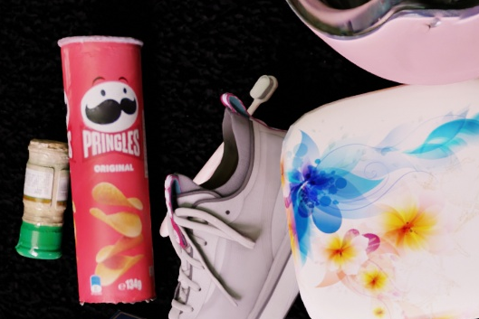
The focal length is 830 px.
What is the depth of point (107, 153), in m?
0.709
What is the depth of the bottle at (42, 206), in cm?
78.8
